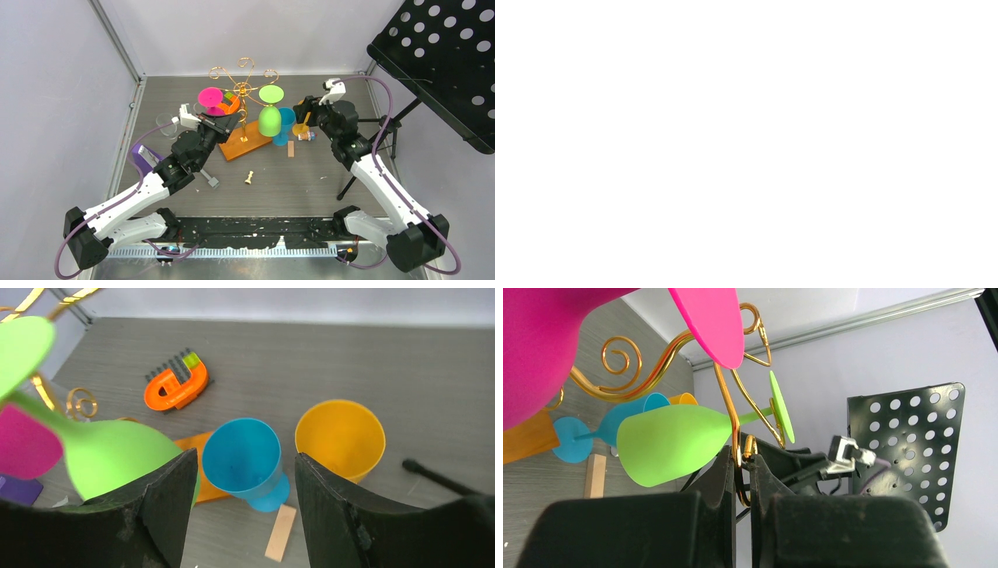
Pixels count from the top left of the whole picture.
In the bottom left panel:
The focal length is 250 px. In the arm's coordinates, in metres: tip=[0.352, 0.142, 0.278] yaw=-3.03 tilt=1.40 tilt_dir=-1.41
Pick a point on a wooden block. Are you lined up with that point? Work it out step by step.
Wooden block: pixel (281, 533)
Going straight down, the gripper lands at: (291, 523)
Offset right in the image: about -0.014 m
Offset up in the image: about -0.012 m
Image right, in the arm's axes = (cos(yaw), sin(yaw)) = (cos(-3.03), sin(-3.03)) = (-0.994, -0.111)
Image up, in the arm's axes = (-sin(yaw), cos(yaw)) = (0.111, -0.994)
Move = offset right * image right + offset up * image up = -0.014 * (-0.994, -0.111) + (-0.012) * (0.111, -0.994) = (0.013, 0.013) m
New position = tip + move = (0.352, 0.142) + (0.013, 0.013) = (0.365, 0.155) m
Length of the move = sqrt(0.013^2 + 0.013^2) = 0.018 m
Lined up (within 0.02 m)? 0.018 < 0.02, so yes
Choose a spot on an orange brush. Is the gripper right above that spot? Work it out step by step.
Orange brush: pixel (178, 384)
Going straight down, the gripper lands at: (291, 523)
Offset right in the image: about -0.210 m
Offset up in the image: about 0.275 m
Image right, in the arm's axes = (cos(yaw), sin(yaw)) = (cos(-3.03), sin(-3.03)) = (-0.994, -0.111)
Image up, in the arm's axes = (-sin(yaw), cos(yaw)) = (0.111, -0.994)
Move = offset right * image right + offset up * image up = -0.210 * (-0.994, -0.111) + 0.275 * (0.111, -0.994) = (0.239, -0.250) m
New position = tip + move = (0.352, 0.142) + (0.239, -0.250) = (0.591, -0.108) m
Length of the move = sqrt(0.239^2 + (-0.250)^2) = 0.346 m
Lined up (within 0.02 m)? 0.346 >= 0.02, so no
